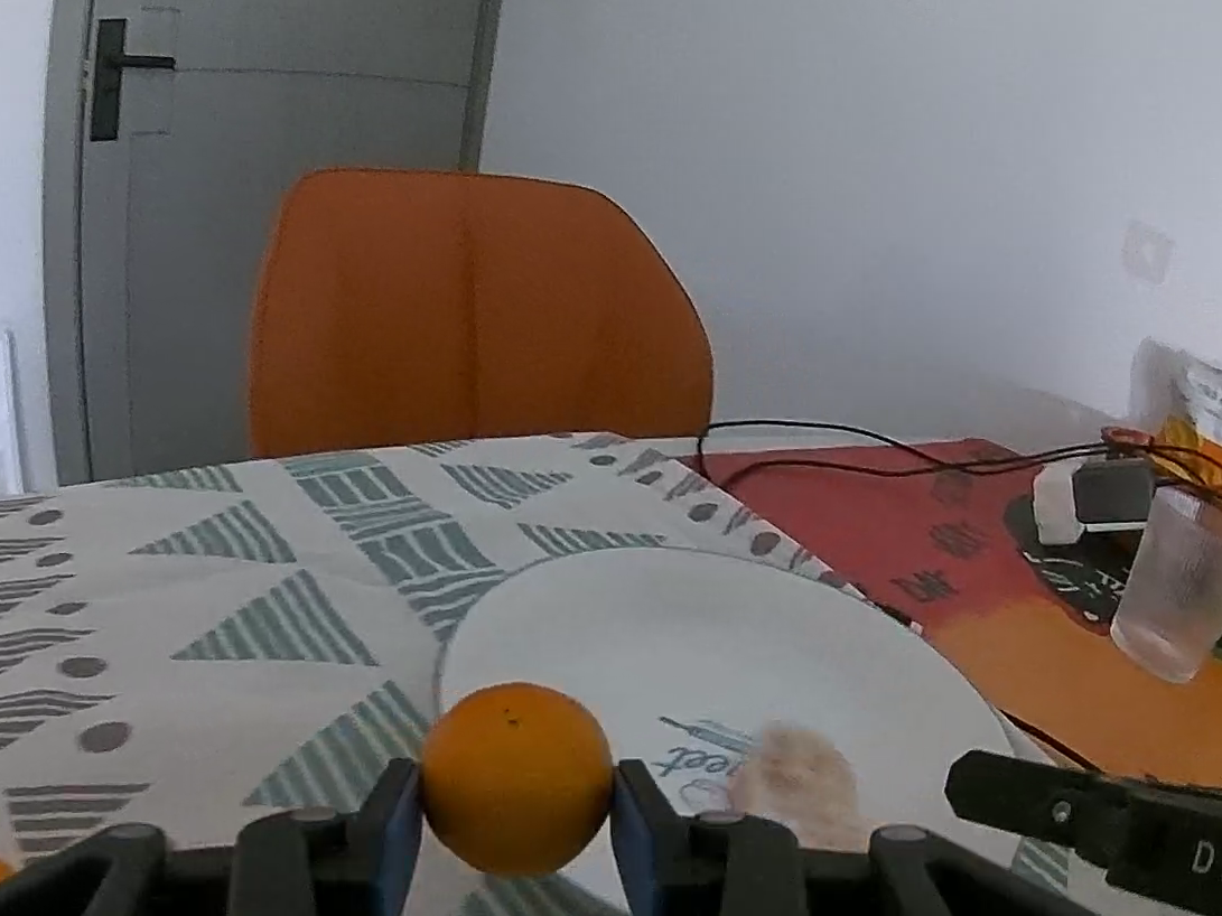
<question>Give me the depth of the white plate. Measure in mm. Tell me briefly.</question>
<answer>Roughly 330 millimeters from the viewpoint.</answer>
<question>Please tell me the depth of the small orange at <514, 762> as seen from the camera. Measure in mm. Tell me briefly.</question>
<answer>Roughly 136 millimeters.</answer>
<question>how wide the small orange at <514, 762> is, in mm? Tell me briefly.</question>
<answer>32 millimeters</answer>
